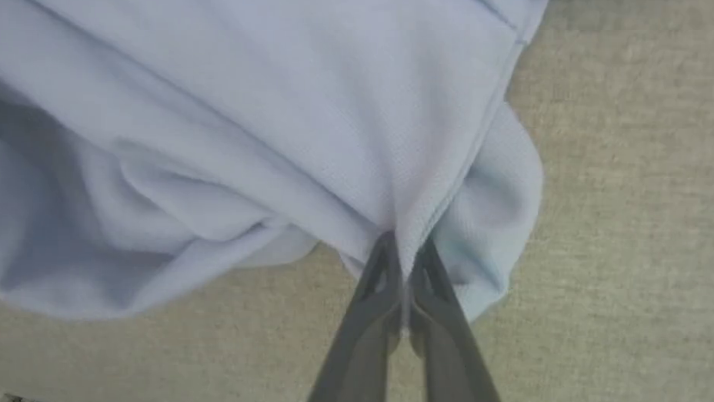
Prompt: Which is nearer to us in this shot, the spot at (x=251, y=242) or the spot at (x=702, y=63)?
A: the spot at (x=702, y=63)
B: the spot at (x=251, y=242)
Response: A

Prompt: In the actual world, the spot at (x=135, y=196) is how far from the garment @ (x=244, y=85)?
A: 9 cm
B: 4 cm
C: 6 cm
D: 14 cm
Response: C

Prompt: Can you tell how far the garment @ (x=244, y=85) is from the camera?
A: 7 cm
B: 12 cm
Response: B

Prompt: If I'm looking through this camera, how far away is the spot at (x=551, y=231)?
A: 11 cm
B: 98 cm
C: 22 cm
D: 47 cm
Response: A

